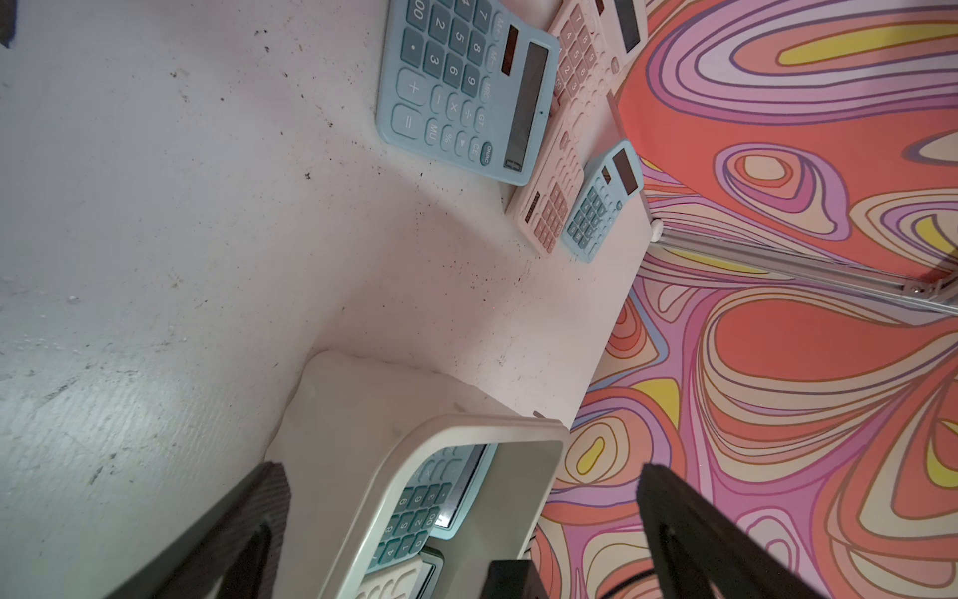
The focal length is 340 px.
how far is the small grey-blue calculator at (467, 76) in front of gripper along the direction its pointing
[a] 23.9 cm
[b] 42.6 cm
[c] 13.4 cm
Answer: a
Which way is the small grey-blue calculator at (467, 76) from the gripper, left or right?
[a] left
[b] right
Answer: a
